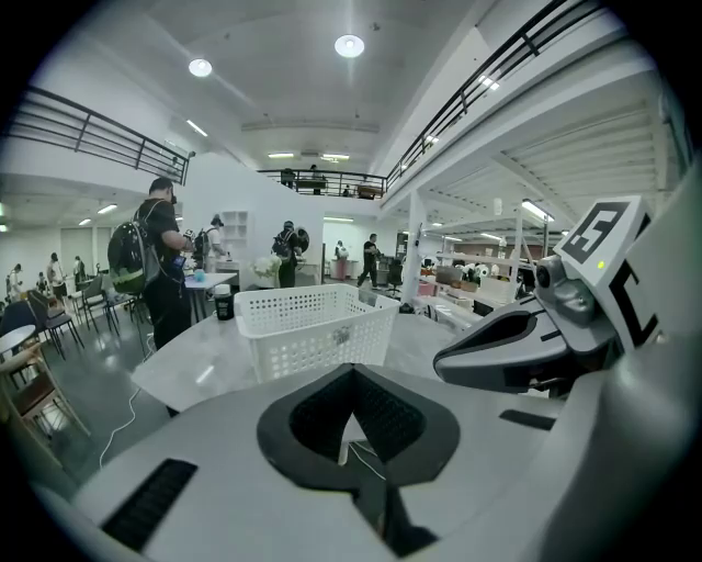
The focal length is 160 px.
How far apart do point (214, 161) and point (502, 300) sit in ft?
19.569

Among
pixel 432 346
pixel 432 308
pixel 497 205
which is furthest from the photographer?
pixel 432 308

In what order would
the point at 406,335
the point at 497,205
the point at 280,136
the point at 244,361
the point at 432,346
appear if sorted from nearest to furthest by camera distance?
the point at 244,361, the point at 432,346, the point at 406,335, the point at 497,205, the point at 280,136

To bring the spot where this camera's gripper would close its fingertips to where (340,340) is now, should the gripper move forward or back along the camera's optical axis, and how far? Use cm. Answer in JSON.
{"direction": "forward", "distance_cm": 19.1}

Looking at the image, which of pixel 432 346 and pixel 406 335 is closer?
pixel 432 346

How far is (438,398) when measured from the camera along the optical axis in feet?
0.180

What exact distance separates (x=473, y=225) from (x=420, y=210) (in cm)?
132.5

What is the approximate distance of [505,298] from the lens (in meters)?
1.223

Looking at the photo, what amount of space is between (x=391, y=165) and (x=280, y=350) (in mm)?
5735

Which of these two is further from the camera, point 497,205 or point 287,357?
point 497,205

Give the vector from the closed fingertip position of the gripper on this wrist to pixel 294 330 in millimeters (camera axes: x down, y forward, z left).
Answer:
(15, 119, 90)

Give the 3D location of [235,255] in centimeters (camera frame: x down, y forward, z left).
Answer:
(-66.4, 331.9, 263.6)

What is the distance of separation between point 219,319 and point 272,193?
3.713m

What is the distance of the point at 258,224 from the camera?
3360mm

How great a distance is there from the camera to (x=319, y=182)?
178.60 inches

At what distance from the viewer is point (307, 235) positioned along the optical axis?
11.874ft

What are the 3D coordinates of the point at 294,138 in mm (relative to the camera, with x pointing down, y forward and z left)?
(-4370, 3896, 1687)

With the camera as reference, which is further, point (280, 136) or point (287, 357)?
point (280, 136)

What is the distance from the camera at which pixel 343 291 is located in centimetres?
57.6

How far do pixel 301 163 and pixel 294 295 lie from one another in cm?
581.5

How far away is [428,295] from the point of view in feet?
10.712

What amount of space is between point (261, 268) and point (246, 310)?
1.130ft

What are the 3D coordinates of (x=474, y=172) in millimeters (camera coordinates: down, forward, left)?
(-1758, 1963, -1947)

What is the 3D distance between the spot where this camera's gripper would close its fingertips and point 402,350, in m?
0.520

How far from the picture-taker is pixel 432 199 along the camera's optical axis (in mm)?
3026

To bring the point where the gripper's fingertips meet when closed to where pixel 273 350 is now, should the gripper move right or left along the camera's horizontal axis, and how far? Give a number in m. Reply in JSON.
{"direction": "left", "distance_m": 0.119}

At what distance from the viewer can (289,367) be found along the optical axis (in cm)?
24.1
